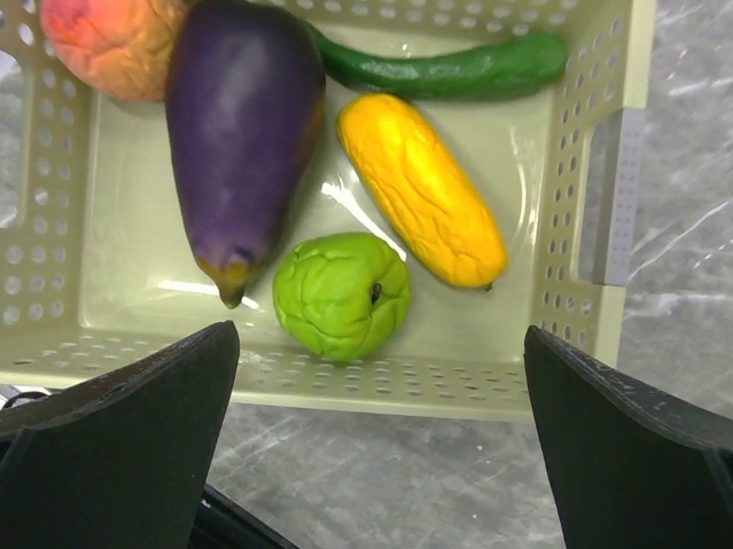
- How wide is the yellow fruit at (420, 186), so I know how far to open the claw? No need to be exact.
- about 0.05 m
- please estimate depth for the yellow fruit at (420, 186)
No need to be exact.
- about 0.25 m
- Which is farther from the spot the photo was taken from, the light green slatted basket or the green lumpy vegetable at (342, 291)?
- the light green slatted basket
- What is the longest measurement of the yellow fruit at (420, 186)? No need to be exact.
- about 0.12 m
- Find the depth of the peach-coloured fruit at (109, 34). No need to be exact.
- about 0.22 m
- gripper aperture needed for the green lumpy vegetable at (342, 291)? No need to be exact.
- about 0.06 m
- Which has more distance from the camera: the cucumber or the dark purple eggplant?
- the cucumber
